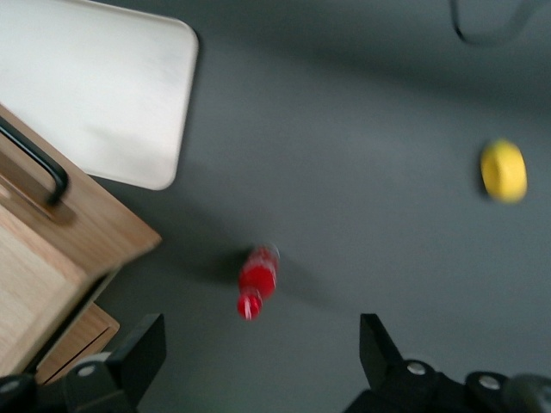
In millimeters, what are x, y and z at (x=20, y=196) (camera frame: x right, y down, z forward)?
(-209, -8, 265)

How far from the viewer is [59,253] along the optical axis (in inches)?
9.87

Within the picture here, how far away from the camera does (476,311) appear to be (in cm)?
56.7

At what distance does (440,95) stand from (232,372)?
59.6 cm

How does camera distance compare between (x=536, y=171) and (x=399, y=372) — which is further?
(x=536, y=171)

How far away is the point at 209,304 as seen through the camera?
0.591 metres

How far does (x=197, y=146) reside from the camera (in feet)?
1.793

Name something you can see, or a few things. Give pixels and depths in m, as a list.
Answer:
- tabletop (262,353): 0.600 m

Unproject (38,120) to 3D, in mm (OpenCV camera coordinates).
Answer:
(-404, -145, 550)

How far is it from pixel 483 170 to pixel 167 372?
2.144 ft

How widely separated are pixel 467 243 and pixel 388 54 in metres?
0.331

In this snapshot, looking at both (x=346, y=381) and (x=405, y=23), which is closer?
(x=405, y=23)

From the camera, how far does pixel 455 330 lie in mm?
574

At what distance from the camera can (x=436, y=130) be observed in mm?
522

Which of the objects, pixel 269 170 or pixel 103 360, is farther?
pixel 269 170

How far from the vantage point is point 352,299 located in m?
0.575

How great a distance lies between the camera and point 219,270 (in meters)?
0.579

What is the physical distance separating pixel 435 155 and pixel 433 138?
0.027 m
